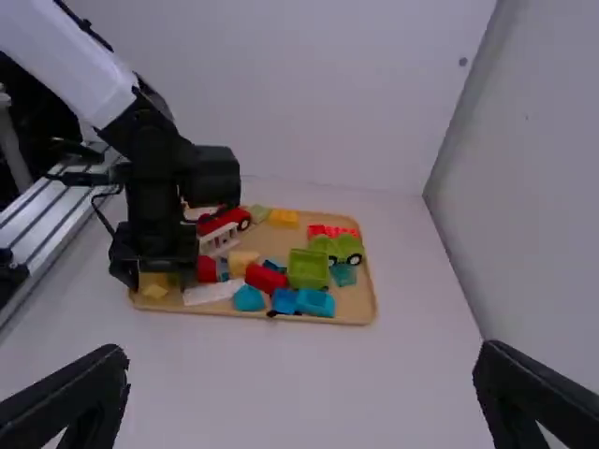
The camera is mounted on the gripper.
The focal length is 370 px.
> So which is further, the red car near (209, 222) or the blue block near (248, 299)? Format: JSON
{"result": "red car"}
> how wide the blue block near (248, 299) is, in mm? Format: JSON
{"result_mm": 43}
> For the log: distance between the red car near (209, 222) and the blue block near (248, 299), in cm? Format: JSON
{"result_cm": 18.7}
